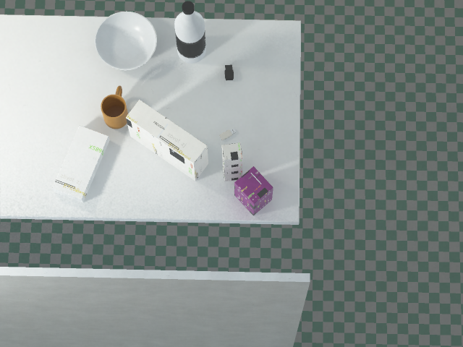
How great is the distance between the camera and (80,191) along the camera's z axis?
3624 mm

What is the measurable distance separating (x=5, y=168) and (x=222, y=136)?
0.569 metres

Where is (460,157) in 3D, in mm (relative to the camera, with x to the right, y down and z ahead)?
(730, -52, 4525)

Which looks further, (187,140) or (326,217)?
(326,217)

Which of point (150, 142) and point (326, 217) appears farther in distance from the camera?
point (326, 217)

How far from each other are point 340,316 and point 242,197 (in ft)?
3.071

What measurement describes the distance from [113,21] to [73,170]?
422 mm

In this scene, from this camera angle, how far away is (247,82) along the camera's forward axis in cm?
374.3

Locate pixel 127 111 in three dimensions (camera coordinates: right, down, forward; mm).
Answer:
(-270, -161, 3686)

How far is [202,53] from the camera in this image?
372.8 cm

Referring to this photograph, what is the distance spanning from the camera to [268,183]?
11.611 ft

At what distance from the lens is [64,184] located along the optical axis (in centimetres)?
363.0

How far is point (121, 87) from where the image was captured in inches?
144.45

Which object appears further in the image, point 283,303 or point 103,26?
point 103,26

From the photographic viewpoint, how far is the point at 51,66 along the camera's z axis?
12.324 feet

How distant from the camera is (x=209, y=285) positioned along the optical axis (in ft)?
10.747

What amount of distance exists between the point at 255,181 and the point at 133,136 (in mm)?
363

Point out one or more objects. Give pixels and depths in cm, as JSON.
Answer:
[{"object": "bowl", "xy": [125, 40], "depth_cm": 377.1}]
